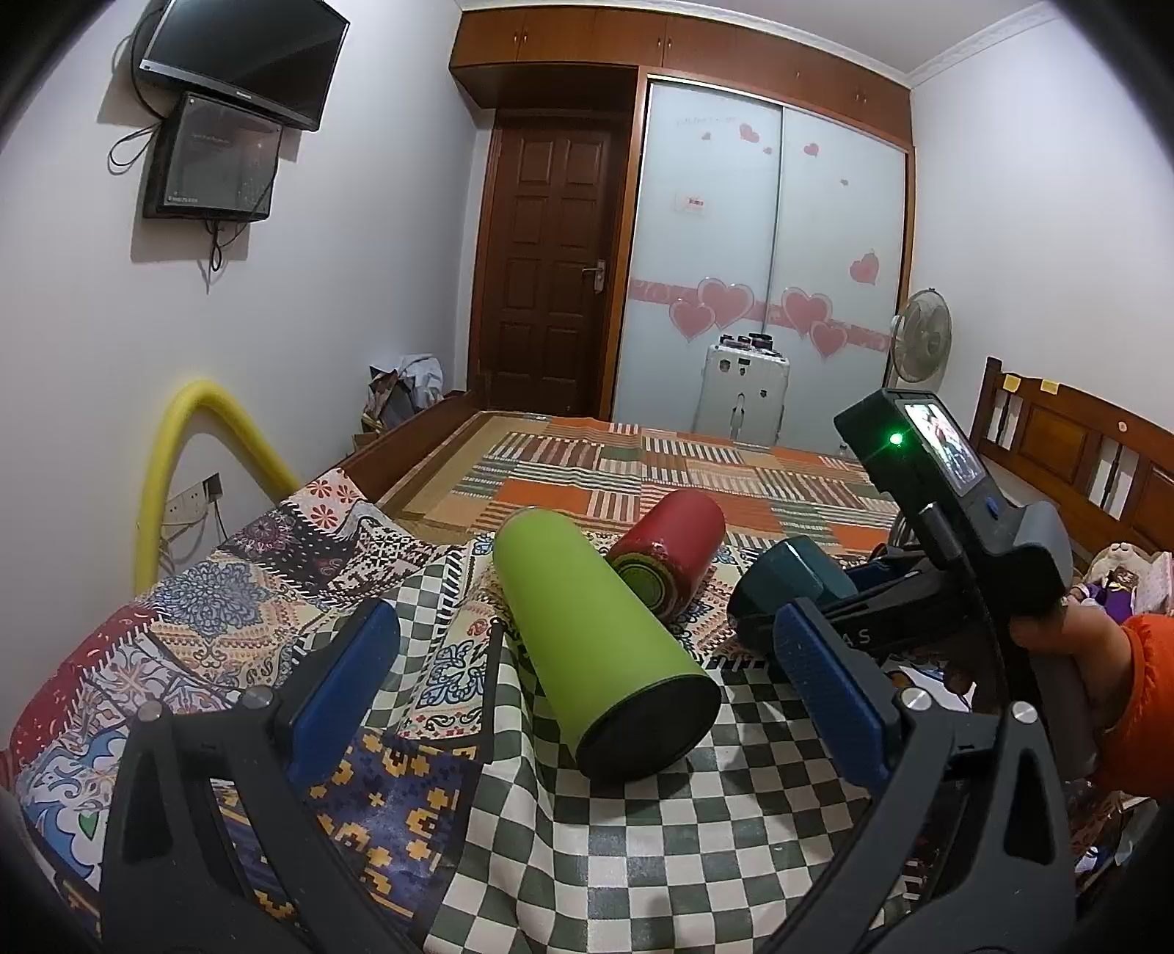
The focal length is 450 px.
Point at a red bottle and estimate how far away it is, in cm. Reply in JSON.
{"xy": [672, 562], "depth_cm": 25.6}
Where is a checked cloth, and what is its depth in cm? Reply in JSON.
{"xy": [661, 845], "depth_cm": 13.2}
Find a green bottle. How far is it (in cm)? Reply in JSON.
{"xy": [602, 646], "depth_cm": 16.9}
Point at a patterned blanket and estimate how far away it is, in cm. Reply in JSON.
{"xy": [243, 610], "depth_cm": 29.6}
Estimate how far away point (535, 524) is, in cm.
26.8
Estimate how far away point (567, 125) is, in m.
2.223
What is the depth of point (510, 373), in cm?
283.4
